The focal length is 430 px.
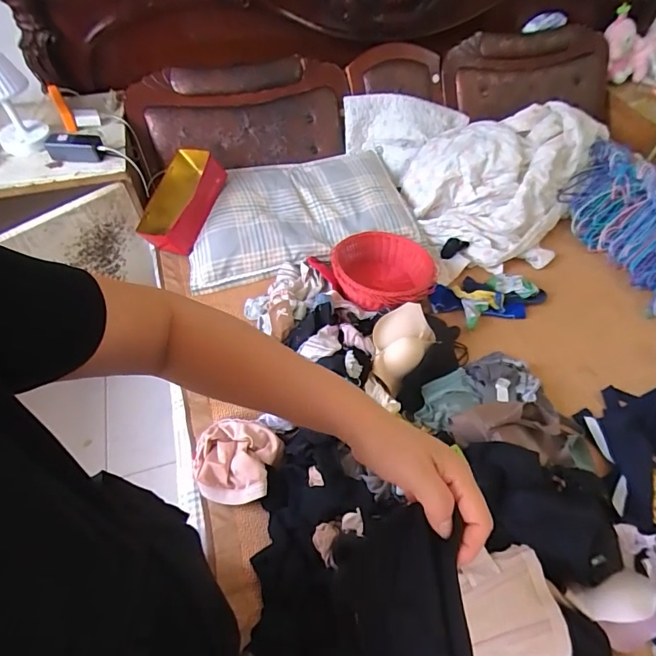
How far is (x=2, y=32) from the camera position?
1.147 metres

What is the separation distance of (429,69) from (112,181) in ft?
3.566

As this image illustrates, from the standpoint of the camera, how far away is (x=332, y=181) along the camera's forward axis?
53.12 inches

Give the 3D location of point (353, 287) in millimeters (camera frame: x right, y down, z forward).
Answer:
(65, -101, 1070)

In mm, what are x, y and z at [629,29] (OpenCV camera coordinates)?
(1110, -1101, 1580)

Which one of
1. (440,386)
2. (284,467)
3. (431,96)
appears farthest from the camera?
(431,96)

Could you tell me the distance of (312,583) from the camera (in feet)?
2.331

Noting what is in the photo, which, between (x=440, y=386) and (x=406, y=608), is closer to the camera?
(x=406, y=608)

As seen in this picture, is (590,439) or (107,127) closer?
(590,439)

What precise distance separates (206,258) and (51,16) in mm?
766

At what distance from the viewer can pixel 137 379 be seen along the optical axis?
126.2 centimetres

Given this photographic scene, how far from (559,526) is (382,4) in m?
1.554

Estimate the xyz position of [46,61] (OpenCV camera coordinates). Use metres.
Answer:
(-0.804, -0.759, 1.222)

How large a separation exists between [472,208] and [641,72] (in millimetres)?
1037

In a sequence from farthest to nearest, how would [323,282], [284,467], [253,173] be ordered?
[253,173], [323,282], [284,467]

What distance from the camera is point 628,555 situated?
804 millimetres

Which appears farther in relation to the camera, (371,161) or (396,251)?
(371,161)

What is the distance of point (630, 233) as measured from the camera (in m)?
1.274

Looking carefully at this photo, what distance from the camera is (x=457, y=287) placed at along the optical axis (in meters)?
1.167

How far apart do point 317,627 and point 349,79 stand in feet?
4.891

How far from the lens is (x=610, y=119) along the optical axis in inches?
62.28

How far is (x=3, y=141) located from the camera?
1.143m

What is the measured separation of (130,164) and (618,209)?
1422 millimetres
